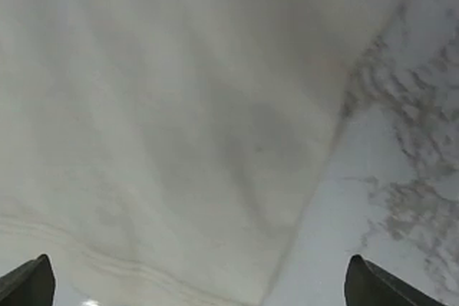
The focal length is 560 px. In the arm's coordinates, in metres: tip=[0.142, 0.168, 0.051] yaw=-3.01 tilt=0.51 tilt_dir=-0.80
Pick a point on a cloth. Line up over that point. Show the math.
Cloth: at (96, 48)
Going straight down, the gripper lands at: (238, 202)
Gap right in the image ≈ -0.046 m
Gap up in the image ≈ 0.048 m
Image right, in the arm's axes = (cos(yaw), sin(yaw)) = (cos(-3.01), sin(-3.01)) = (-0.991, -0.131)
Image up, in the arm's axes = (-sin(yaw), cos(yaw)) = (0.131, -0.991)
Move = gap right * image right + gap up * image up = -0.046 * (-0.991, -0.131) + 0.048 * (0.131, -0.991) = (0.052, -0.042) m
New position = tip + move = (0.142, 0.168) + (0.052, -0.042) = (0.194, 0.126) m
Length of the move = sqrt(0.052^2 + (-0.042)^2) = 0.067 m
Lined up before moving (within 0.02 m)? 0.067 >= 0.02, so no
